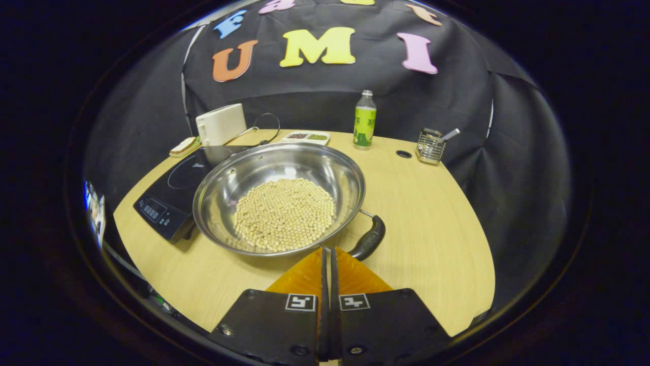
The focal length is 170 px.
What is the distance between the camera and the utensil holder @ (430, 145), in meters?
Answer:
Approx. 0.413m.
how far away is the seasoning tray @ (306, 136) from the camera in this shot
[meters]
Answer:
Approx. 0.566m.
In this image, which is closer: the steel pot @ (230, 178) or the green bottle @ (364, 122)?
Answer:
The steel pot.
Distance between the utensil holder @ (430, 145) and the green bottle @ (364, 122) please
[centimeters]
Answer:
Approx. 22.3cm.
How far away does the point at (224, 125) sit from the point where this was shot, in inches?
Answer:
Approx. 20.1in.
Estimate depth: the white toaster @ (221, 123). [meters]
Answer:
Approx. 0.488m.
